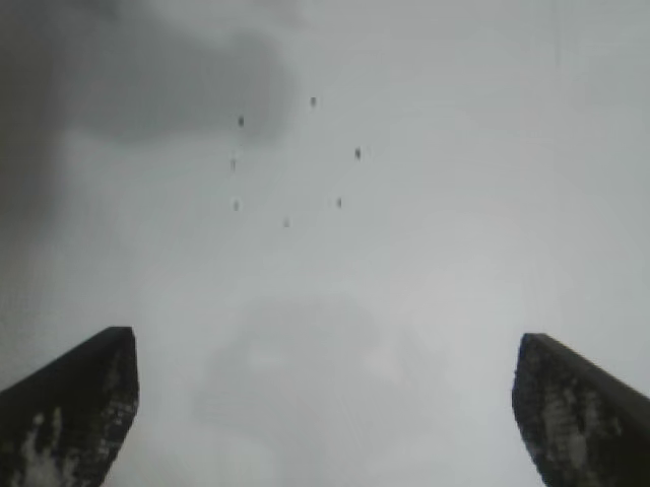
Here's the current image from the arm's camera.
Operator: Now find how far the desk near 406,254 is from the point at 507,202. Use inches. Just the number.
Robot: 2.8
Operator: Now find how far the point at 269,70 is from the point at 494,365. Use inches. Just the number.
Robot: 9.5
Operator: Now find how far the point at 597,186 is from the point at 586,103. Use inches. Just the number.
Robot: 2.0
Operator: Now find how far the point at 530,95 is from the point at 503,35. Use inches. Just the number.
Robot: 1.6
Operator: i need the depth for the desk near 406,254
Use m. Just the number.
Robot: 0.339
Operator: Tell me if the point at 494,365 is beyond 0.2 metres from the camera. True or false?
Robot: True
